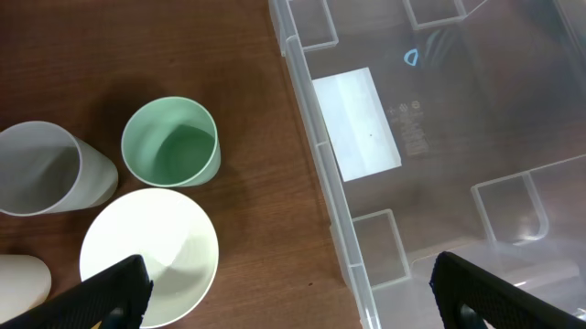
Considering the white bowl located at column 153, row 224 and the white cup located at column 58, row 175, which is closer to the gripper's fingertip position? white bowl
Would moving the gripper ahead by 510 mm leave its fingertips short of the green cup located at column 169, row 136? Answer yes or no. no
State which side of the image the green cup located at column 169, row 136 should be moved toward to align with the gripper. right
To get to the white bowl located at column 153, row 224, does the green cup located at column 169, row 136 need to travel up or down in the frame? down
